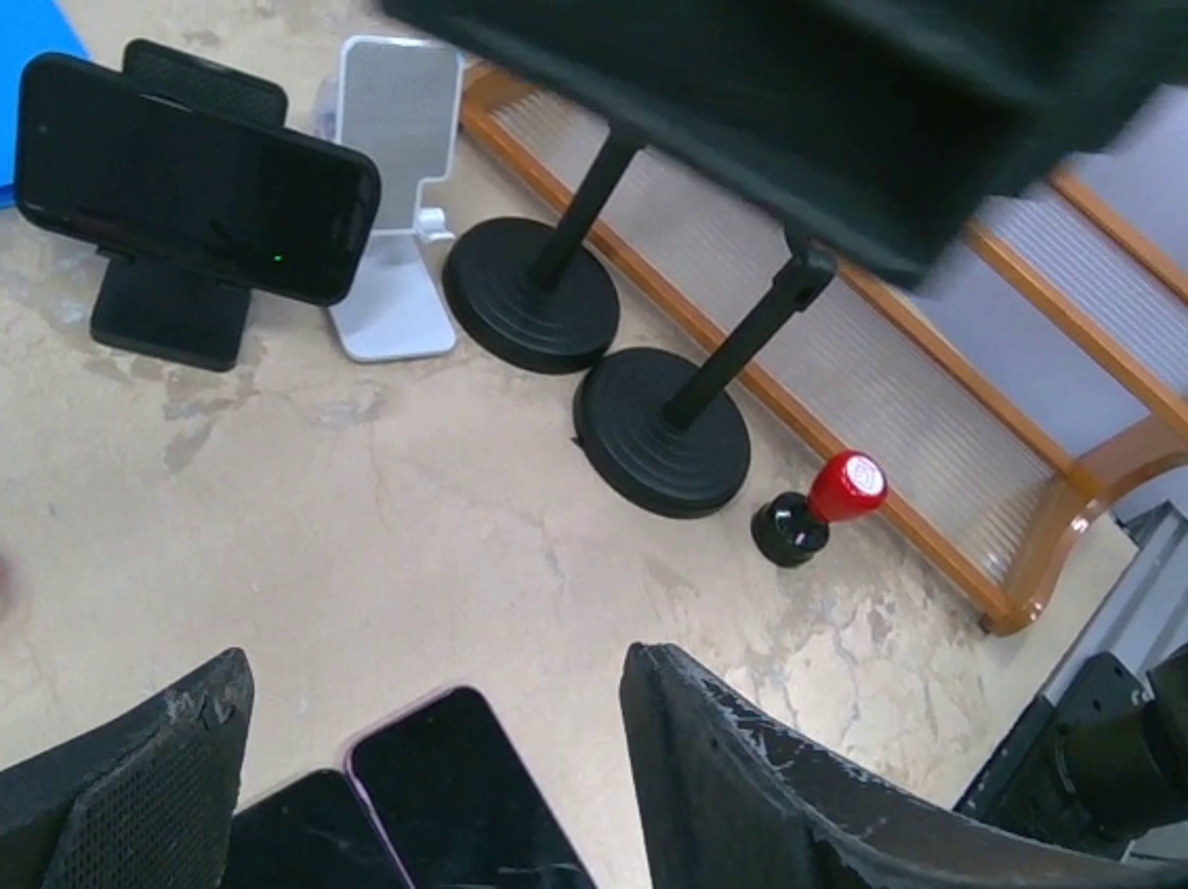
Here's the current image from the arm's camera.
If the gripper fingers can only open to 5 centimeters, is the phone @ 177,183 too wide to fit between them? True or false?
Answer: true
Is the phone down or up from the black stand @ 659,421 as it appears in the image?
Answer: up
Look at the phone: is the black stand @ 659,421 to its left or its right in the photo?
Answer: right
